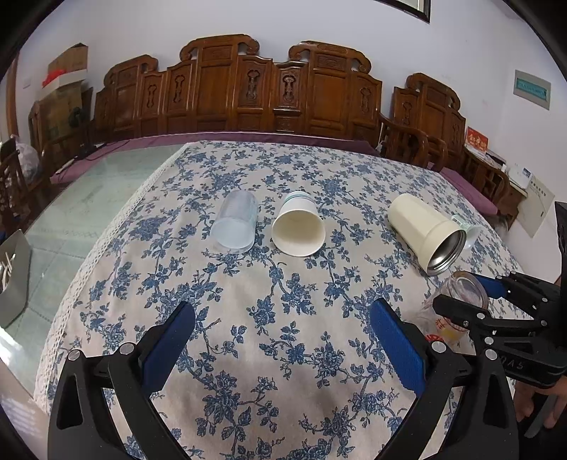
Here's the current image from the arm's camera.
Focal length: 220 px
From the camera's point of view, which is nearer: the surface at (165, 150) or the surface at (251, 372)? the surface at (251, 372)
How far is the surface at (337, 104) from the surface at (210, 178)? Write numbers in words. one hundred nine centimetres
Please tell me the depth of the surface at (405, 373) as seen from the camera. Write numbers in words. seven centimetres
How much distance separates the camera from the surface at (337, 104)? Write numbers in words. one hundred eleven centimetres
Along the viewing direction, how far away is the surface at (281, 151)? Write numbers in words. sixty centimetres
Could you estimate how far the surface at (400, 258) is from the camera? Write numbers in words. thirty-one centimetres
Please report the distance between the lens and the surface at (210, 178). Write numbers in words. forty-four centimetres
